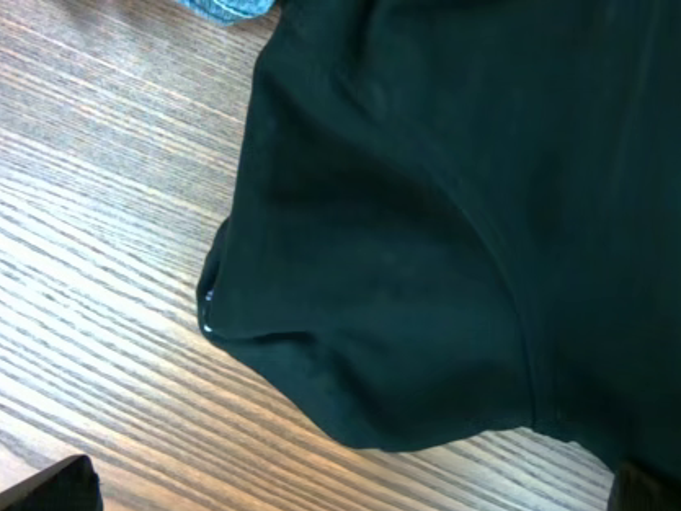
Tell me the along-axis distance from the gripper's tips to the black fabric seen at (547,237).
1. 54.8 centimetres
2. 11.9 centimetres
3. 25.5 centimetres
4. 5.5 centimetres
2. 11.9 centimetres
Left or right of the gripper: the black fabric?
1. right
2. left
1. right
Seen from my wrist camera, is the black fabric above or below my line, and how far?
up: 0.3 centimetres
